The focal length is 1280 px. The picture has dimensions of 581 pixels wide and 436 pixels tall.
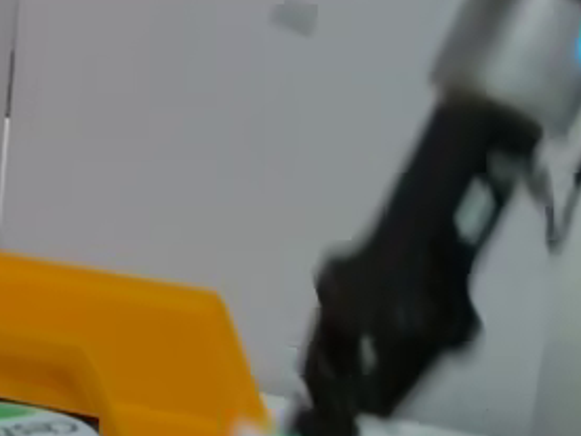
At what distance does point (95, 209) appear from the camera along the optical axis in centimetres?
93.2

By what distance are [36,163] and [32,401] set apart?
0.485 m

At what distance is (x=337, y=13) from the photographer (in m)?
0.878

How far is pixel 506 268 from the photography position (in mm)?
871

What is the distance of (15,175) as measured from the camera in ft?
3.088

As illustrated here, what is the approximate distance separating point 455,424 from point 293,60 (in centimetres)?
27.7

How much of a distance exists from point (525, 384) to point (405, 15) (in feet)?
0.866

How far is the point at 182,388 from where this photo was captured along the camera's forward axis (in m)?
0.592

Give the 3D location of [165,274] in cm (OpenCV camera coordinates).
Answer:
(-9.0, 4.1, 92.6)

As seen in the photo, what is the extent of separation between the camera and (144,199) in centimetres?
92.3

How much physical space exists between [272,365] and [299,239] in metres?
0.094

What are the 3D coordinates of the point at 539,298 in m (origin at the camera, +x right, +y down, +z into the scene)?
(0.170, 0.054, 0.868)

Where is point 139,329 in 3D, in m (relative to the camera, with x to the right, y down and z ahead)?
(-0.070, 0.052, 0.594)

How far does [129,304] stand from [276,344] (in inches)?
12.95

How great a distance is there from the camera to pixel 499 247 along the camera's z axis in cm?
87.1

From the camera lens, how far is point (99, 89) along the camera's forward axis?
920 mm

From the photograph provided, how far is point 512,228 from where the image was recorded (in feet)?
2.846

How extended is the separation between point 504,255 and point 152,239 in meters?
0.251
